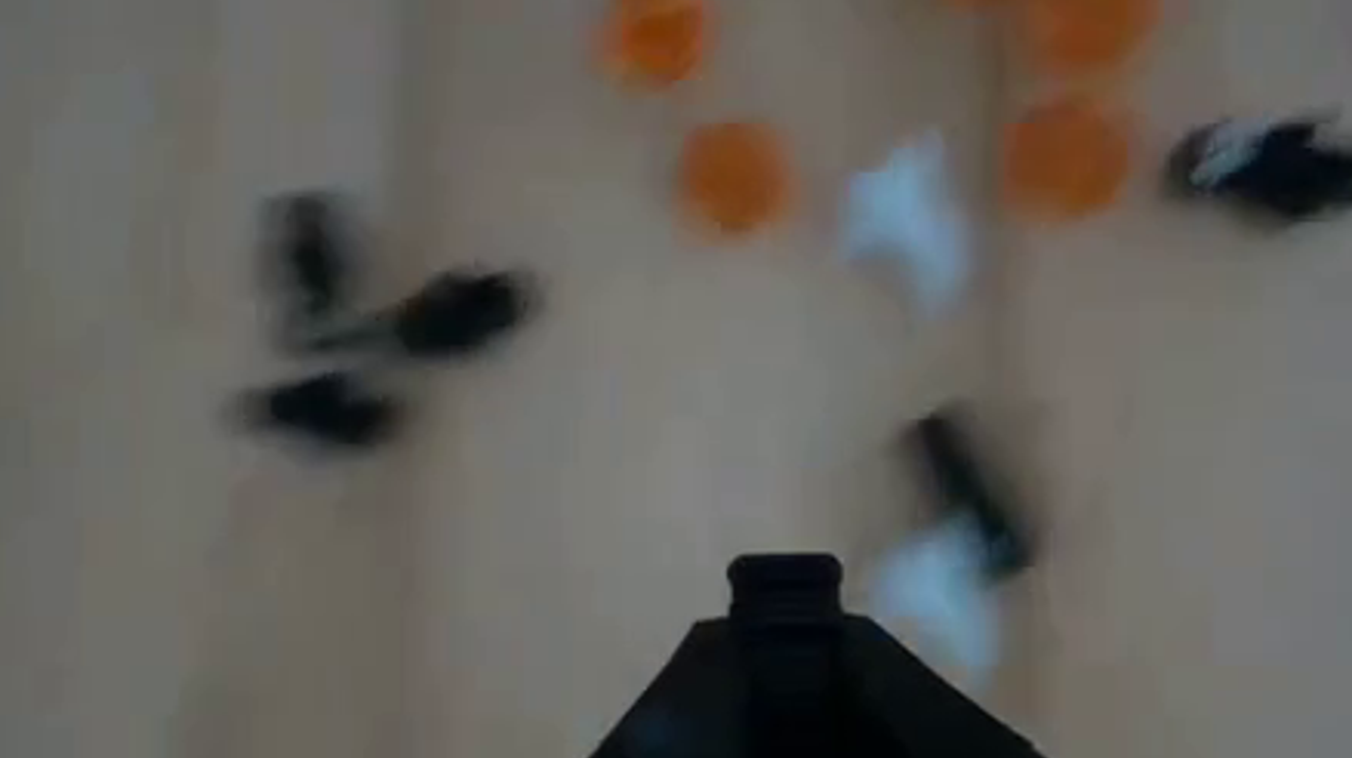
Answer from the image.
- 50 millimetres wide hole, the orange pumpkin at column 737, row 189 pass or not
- yes
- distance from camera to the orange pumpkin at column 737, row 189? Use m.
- The orange pumpkin at column 737, row 189 sits about 0.212 metres away.
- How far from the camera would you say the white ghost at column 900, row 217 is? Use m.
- It's 0.206 metres away.
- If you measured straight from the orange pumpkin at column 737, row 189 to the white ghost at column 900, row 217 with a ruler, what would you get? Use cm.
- ~3.5 centimetres
